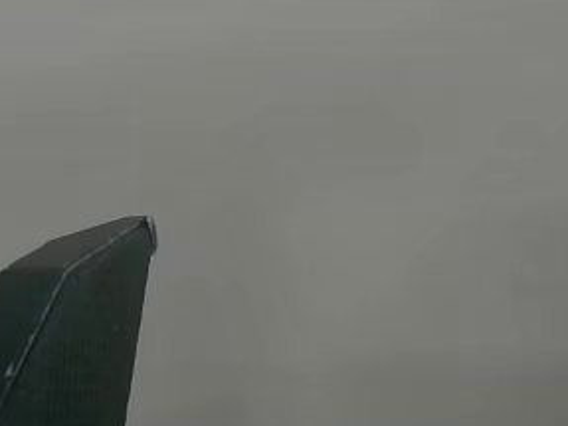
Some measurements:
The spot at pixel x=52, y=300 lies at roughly 7.1 centimeters from the camera.
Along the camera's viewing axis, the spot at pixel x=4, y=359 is 6.5 centimeters out.
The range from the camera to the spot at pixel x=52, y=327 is 7.0 centimeters.
